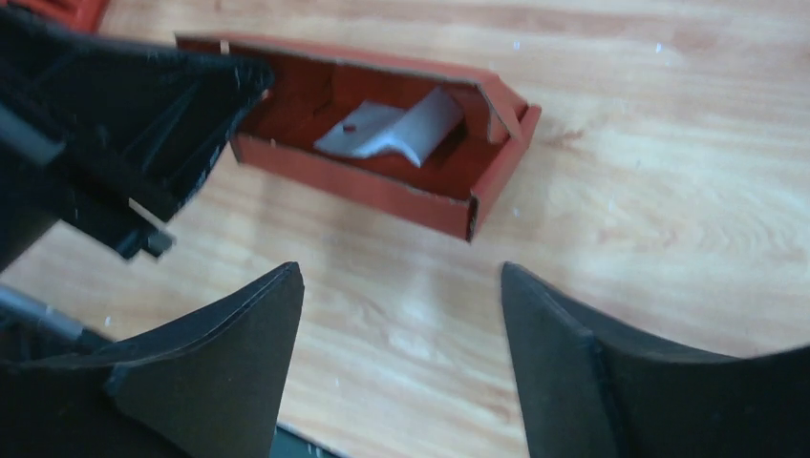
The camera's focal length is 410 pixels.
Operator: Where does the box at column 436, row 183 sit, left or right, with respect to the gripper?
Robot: Right.
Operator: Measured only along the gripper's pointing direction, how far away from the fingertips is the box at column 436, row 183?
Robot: 1.9 inches.
